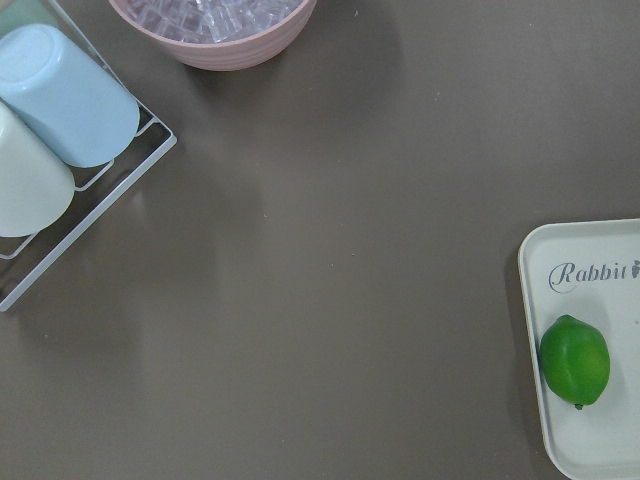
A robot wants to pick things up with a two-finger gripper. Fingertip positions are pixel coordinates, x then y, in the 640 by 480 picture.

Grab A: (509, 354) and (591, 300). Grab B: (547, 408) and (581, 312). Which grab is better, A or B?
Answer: B

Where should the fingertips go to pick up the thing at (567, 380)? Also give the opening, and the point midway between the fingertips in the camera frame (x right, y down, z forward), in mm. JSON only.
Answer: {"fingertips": [[519, 367], [612, 353]], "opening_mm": 82, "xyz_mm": [209, 100, 394]}

